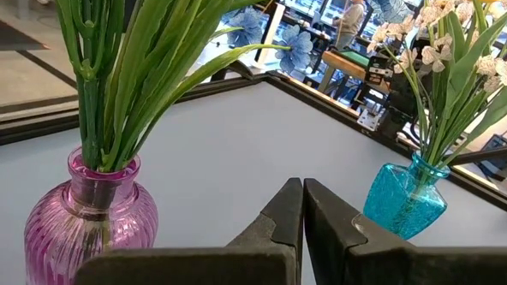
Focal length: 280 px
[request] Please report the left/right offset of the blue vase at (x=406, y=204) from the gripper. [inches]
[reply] Right 6 in.
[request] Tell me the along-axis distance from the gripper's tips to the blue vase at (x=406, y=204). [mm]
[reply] 193 mm.
